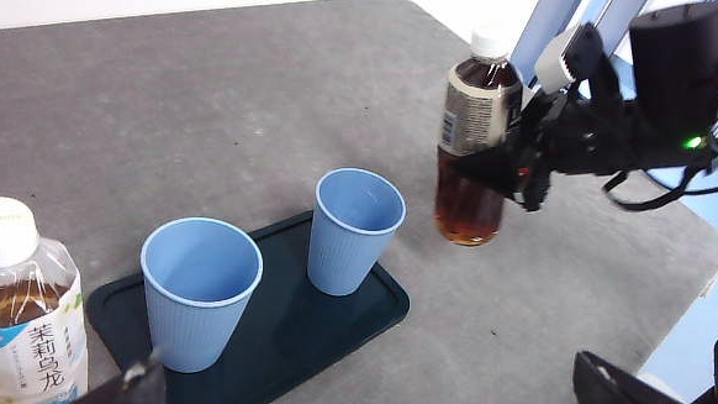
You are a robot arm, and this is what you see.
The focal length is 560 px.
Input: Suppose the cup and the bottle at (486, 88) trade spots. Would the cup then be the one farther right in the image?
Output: Yes
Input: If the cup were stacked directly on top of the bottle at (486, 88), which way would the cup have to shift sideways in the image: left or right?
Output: Right
